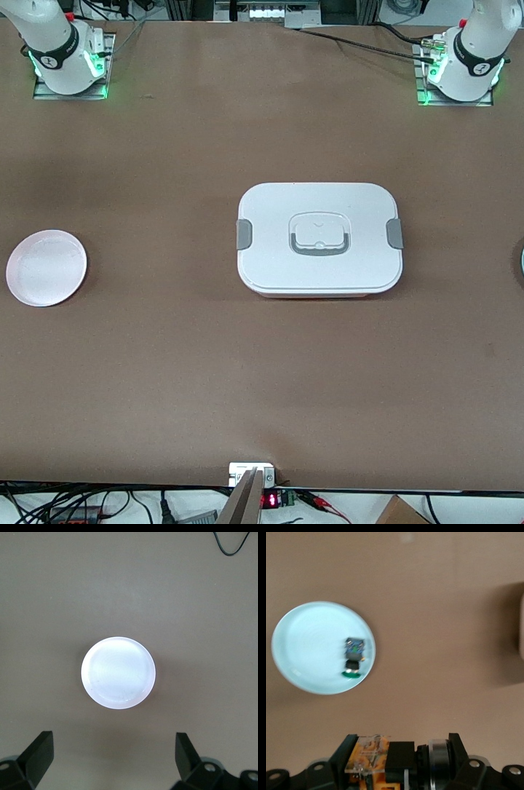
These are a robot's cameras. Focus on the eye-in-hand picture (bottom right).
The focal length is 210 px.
which is deeper the orange switch at (372, 757) or the blue plate at (302, 650)
[A] the orange switch [B] the blue plate
[B] the blue plate

Is the breadth of the blue plate at (302, 650) smaller than 33cm?
[A] No [B] Yes
[B] Yes

